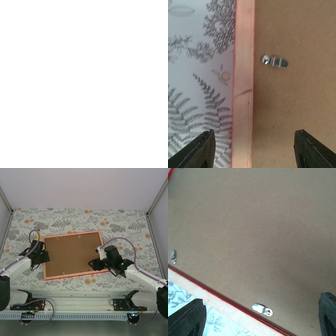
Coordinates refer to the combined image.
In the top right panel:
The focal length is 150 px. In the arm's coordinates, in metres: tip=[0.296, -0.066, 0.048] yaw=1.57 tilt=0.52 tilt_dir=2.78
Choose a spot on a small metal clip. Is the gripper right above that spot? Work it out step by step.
Small metal clip: pixel (274, 62)
Spot straight below the gripper: (246, 124)
Gap right in the picture ≈ 0.025 m
Gap up in the picture ≈ 0.054 m
Picture right, in the arm's axes = (cos(yaw), sin(yaw)) = (cos(1.57), sin(1.57)) = (0.001, 1.000)
Picture up, in the arm's axes = (-sin(yaw), cos(yaw)) = (-1.000, 0.001)
Move = gap right × picture right + gap up × picture up = 0.025 × (0.001, 1.000) + 0.054 × (-1.000, 0.001) = (-0.054, 0.025) m
Goal = tip + move = (0.296, -0.066) + (-0.054, 0.025) = (0.242, -0.041) m
Length of the move = √((-0.054)² + 0.025²) = 0.060 m
Lined up (within 0.02 m)? 0.060 ≥ 0.02, so no
